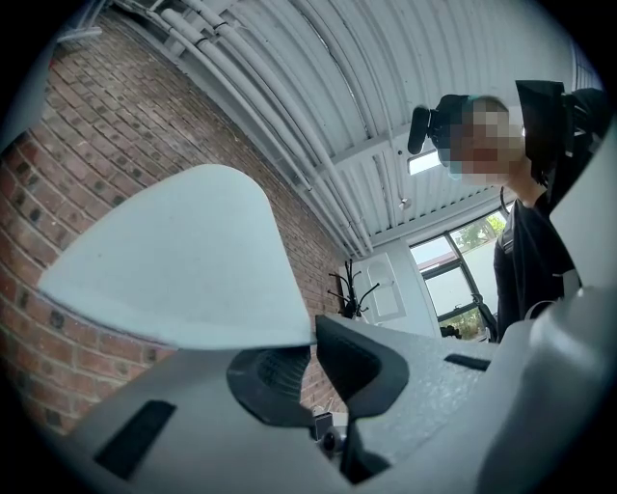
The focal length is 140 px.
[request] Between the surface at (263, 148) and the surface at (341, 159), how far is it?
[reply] roughly 0.80 m
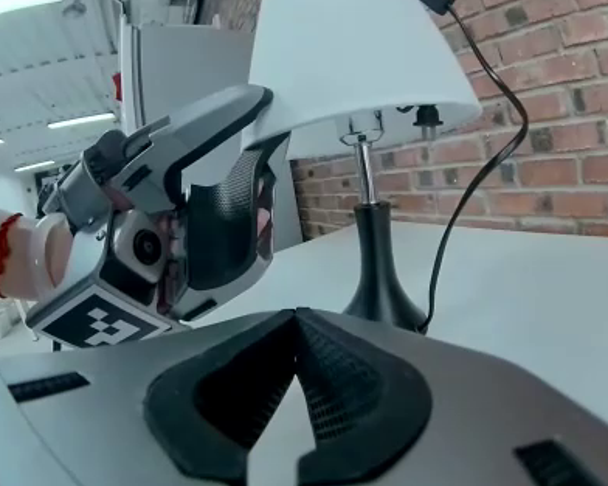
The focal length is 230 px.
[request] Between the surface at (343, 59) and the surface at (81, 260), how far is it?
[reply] roughly 0.17 m
